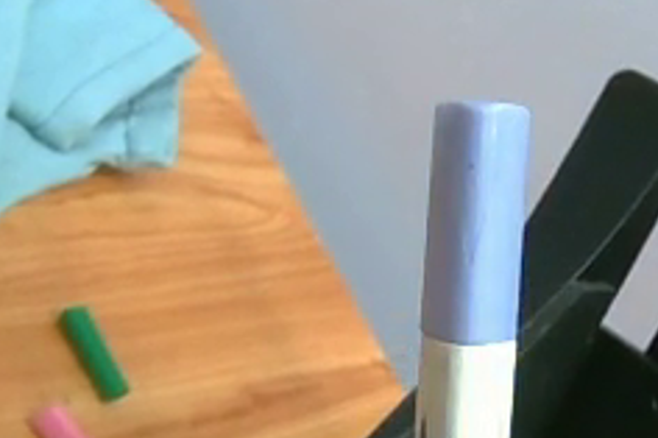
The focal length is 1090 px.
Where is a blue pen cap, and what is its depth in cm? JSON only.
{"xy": [480, 140], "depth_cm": 13.3}
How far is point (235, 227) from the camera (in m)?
0.610
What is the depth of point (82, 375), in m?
0.451
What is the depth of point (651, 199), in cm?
20.9
